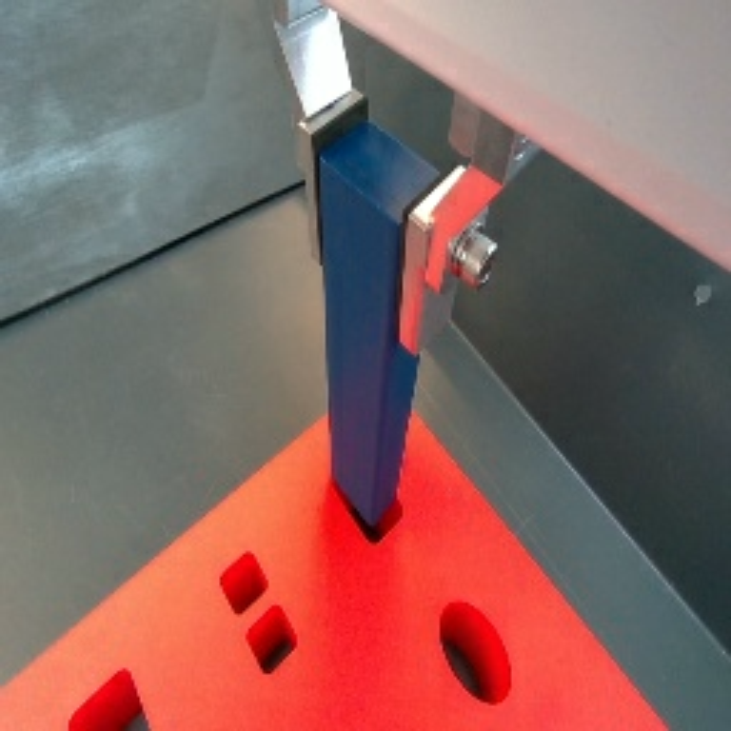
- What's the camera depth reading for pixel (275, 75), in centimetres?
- 43.2 cm
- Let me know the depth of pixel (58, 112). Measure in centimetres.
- 35.6 cm
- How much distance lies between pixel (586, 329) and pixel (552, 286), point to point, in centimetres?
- 3.0 cm
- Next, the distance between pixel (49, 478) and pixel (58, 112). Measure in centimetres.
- 22.3 cm
